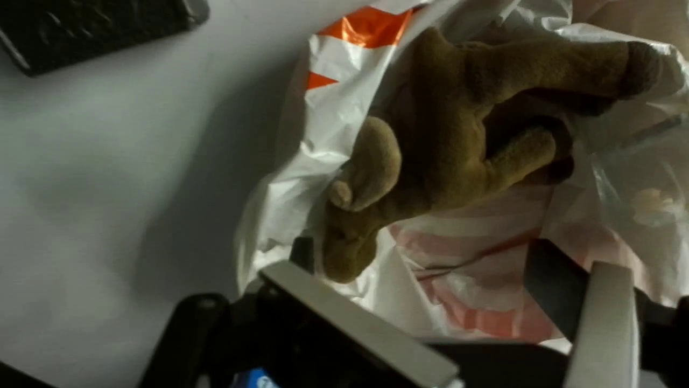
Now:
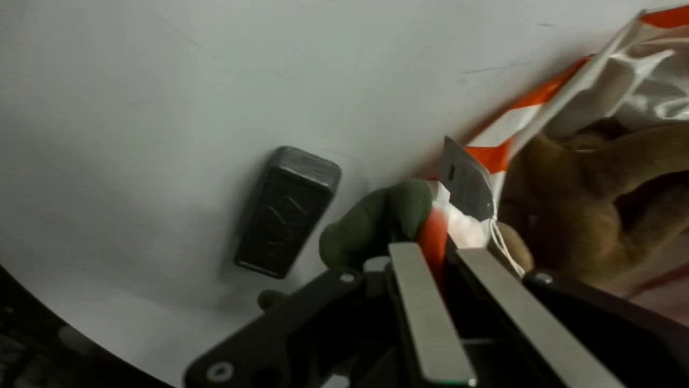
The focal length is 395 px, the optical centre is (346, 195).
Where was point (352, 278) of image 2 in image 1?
on the gripper
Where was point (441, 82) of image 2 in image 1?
out of view
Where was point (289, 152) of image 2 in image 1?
out of view
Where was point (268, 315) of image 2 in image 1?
on the gripper
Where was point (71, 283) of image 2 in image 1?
out of view
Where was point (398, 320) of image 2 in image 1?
on the gripper
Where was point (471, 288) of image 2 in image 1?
on the gripper
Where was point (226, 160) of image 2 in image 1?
out of view
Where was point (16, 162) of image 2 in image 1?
out of view
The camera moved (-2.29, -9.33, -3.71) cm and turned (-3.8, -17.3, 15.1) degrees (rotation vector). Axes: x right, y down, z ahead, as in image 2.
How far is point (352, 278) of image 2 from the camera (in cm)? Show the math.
Match in image 1: it moves with the camera, so can't triangulate
Depth by eye ≈ 11.9 cm
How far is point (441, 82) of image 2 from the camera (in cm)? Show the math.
Match in image 1: out of view, so can't triangulate
Depth by eye ≈ 24.7 cm
